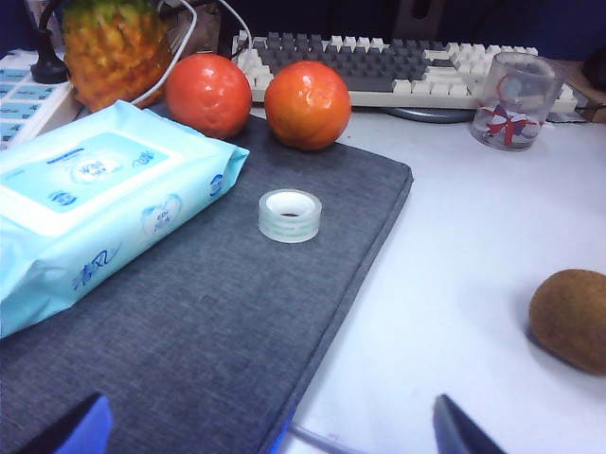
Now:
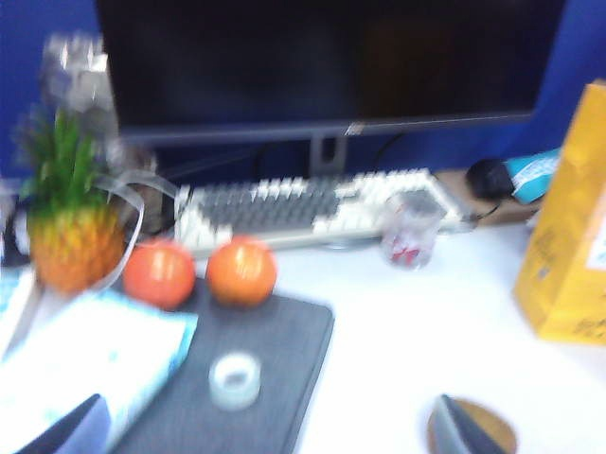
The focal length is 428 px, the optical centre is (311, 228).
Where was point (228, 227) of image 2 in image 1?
hidden
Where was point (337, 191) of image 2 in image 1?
[428, 52]
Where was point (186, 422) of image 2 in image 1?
[226, 247]
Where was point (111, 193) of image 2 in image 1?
[162, 2]
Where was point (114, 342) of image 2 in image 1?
[148, 144]
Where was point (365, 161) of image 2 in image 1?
[461, 32]
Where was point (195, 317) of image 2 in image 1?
[246, 150]
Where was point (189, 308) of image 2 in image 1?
[239, 143]
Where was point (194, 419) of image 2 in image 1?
[237, 246]
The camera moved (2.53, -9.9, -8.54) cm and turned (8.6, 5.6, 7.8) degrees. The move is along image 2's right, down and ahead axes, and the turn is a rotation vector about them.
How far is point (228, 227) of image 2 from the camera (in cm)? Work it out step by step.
Match in image 1: hidden, so can't triangulate
Estimated depth ≈ 61.3 cm
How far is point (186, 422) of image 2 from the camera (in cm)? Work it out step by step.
Match in image 1: (226, 247)
Lens distortion: small
With the camera's turn undone = (226, 247) rotated by (-8.6, -5.6, -7.8) degrees = (187, 328)
Shift in y = 328 - 422 = -94 px
Pixels from centre = 328 - 228 = 100 px
Depth = (focal length × move down - pixels from centre × move ahead) / shift = (428 × (-9.9) - 100 × (-8.54)) / (-94) = (-4237.2 - (-854)) / (-94) = -3383.2 / (-94) = 36.0 cm
